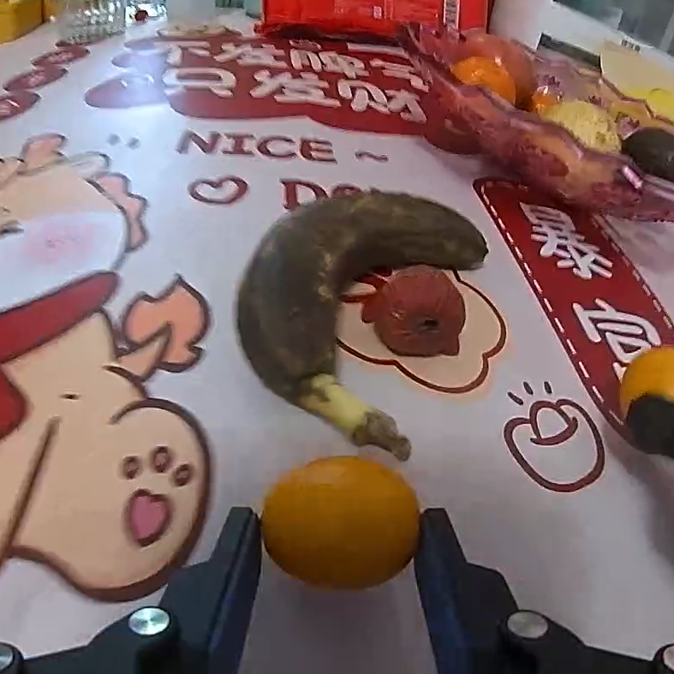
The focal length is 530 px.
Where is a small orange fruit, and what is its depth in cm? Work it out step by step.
Location: (339, 521)
Edge pixels: (261, 522), (418, 522)
Size in the image = 418 - 261 = 157 px
Actual size ~ 3.4 cm
Distance = focal length * actual size / size in the image = 530 * 3.4 / 157 = 11.5 cm
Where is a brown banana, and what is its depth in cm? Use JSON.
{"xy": [296, 277], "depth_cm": 16.8}
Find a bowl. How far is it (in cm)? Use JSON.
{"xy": [515, 138], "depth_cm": 23.9}
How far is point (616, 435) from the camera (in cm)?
18.8
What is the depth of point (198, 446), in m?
0.154
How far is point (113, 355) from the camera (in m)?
0.170
